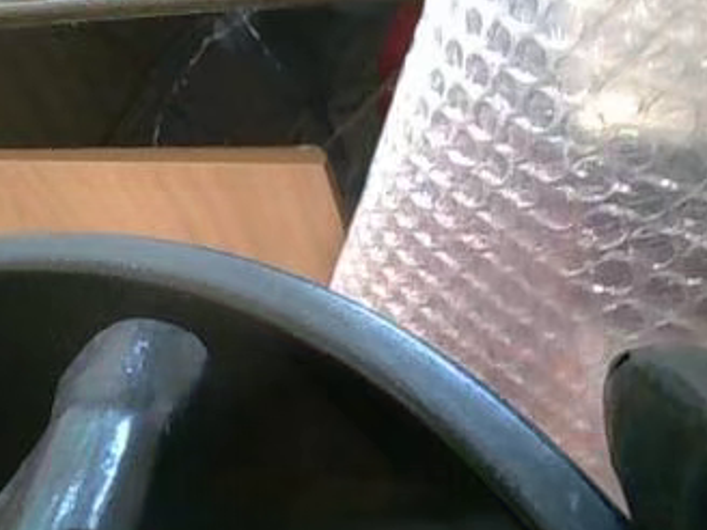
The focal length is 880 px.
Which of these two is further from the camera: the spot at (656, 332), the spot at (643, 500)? the spot at (656, 332)
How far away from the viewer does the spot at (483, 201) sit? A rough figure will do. roughly 181 millimetres
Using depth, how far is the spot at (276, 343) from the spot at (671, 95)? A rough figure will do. roughly 78 millimetres
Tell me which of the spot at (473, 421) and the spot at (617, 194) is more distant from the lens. the spot at (617, 194)
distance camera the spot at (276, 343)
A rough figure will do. roughly 143 millimetres
